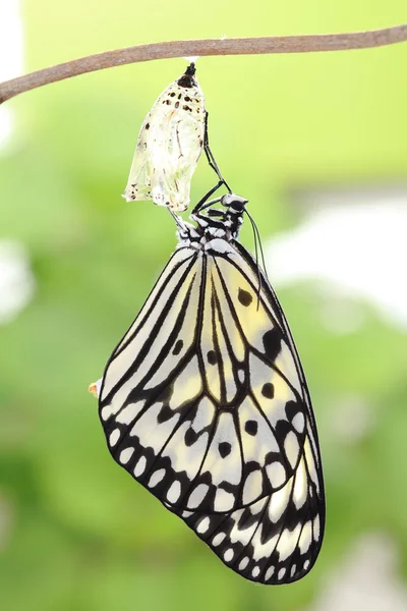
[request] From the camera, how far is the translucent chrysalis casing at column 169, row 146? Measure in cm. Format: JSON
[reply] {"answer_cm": 22.4}
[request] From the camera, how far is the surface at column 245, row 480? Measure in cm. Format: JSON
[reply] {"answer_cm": 26.1}
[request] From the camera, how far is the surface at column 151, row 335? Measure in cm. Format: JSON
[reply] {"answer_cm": 25.5}
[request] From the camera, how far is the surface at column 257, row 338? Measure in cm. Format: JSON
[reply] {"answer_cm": 26.3}
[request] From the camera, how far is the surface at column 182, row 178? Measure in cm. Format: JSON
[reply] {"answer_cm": 22.4}
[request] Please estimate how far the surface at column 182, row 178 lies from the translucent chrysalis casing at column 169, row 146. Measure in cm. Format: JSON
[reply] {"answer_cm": 0.7}
